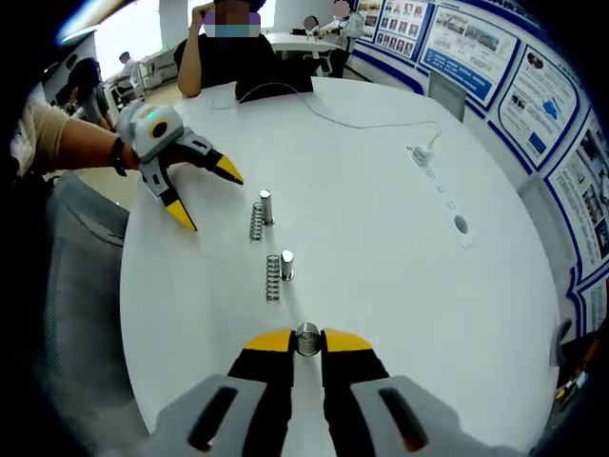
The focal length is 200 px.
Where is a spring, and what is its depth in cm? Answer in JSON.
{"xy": [273, 267], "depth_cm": 23.6}
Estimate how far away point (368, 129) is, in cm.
41.4
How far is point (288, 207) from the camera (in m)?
0.281
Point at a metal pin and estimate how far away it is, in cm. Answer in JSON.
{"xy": [265, 194], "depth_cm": 21.5}
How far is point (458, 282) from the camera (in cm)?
25.1
